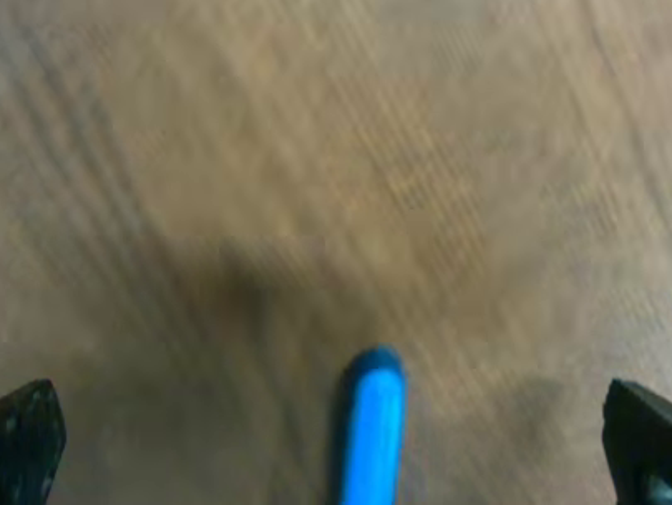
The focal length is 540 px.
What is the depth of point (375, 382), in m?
0.109
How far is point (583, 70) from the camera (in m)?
0.093
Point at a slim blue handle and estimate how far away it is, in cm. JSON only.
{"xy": [379, 382], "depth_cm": 10.9}
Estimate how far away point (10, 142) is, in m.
0.104
